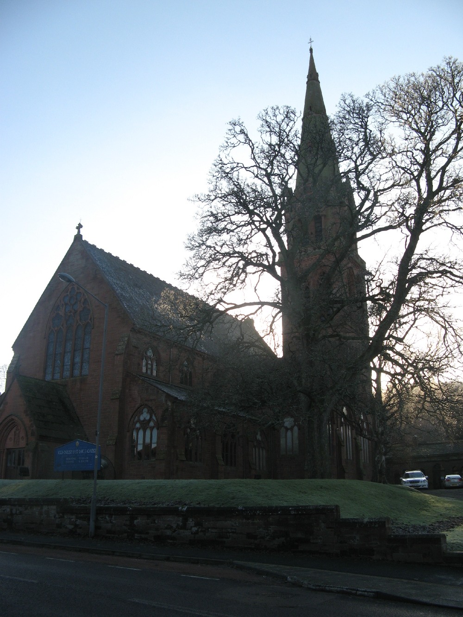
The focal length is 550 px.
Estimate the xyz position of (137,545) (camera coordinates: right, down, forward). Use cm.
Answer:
(-297, 746, 1728)

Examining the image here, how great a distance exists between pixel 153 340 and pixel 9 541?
11324mm

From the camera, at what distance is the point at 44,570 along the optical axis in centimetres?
1185

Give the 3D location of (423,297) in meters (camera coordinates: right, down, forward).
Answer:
(7.85, -0.44, 22.45)

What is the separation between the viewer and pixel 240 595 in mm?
10047

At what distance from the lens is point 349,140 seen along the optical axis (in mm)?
24422

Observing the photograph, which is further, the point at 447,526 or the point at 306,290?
the point at 306,290

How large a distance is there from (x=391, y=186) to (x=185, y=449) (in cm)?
1746

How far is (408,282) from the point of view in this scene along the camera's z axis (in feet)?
73.7

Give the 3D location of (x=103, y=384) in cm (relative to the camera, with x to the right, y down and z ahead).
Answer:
(-734, 438, 3145)

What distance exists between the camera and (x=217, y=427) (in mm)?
26125

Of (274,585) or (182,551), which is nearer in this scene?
(274,585)

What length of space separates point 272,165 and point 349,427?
22.7 meters

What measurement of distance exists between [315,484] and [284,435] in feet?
61.5

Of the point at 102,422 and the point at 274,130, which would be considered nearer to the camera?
the point at 274,130

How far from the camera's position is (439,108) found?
23.9m

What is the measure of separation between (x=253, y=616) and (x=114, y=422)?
22.7 m

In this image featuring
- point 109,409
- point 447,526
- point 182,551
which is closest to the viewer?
point 182,551

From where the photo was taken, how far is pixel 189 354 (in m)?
27.1

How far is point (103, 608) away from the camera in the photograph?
329 inches

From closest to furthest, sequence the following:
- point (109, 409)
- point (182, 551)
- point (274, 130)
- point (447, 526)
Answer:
point (182, 551) → point (447, 526) → point (274, 130) → point (109, 409)

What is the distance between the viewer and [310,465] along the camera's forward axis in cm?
2364

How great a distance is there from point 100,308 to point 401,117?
1981 cm
